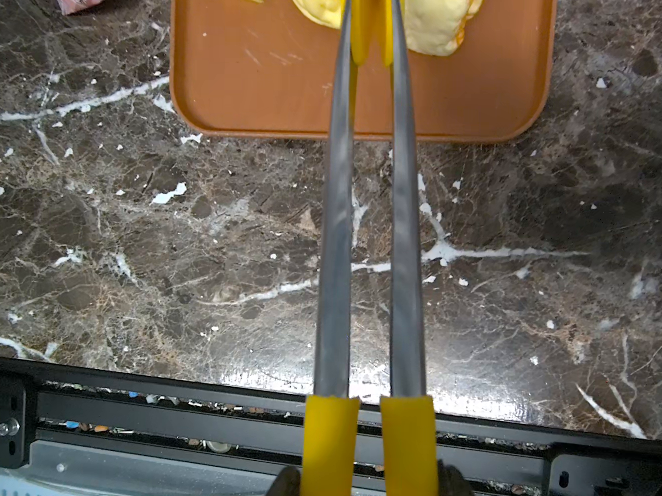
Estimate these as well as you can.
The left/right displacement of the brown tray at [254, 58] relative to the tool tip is 8.5 cm to the left.
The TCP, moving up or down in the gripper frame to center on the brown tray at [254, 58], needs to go 11.8 cm up.
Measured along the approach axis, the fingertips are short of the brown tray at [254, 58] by 23.3 cm.
